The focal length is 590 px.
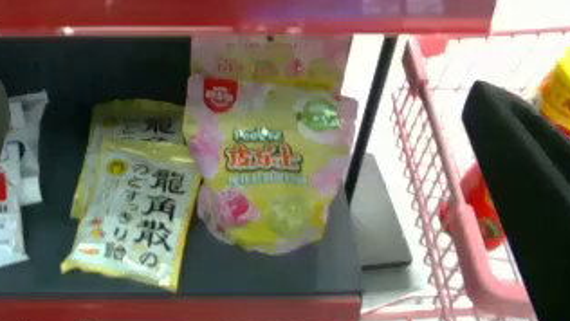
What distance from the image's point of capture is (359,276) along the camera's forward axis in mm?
698

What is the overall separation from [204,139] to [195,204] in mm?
137

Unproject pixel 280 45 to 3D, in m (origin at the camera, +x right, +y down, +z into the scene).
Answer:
(-0.007, -0.125, 0.642)

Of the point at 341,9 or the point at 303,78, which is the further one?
the point at 303,78

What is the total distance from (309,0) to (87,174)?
46.3cm

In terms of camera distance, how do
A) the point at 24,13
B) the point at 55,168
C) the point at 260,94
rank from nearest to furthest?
the point at 24,13, the point at 260,94, the point at 55,168

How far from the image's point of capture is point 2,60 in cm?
73.2

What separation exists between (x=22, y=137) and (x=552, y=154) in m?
0.711

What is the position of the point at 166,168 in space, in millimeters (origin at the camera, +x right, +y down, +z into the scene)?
(-148, 10, 721)

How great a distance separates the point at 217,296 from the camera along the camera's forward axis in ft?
2.150

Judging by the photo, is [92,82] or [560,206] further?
[92,82]

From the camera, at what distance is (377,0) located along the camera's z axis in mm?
353

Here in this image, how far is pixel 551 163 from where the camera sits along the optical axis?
0.347ft

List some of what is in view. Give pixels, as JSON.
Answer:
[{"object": "cart", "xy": [446, 220]}]

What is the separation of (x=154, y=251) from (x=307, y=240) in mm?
179

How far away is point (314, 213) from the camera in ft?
2.193

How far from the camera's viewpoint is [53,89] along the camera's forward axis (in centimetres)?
77.7

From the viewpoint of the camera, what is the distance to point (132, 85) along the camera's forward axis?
0.790 metres
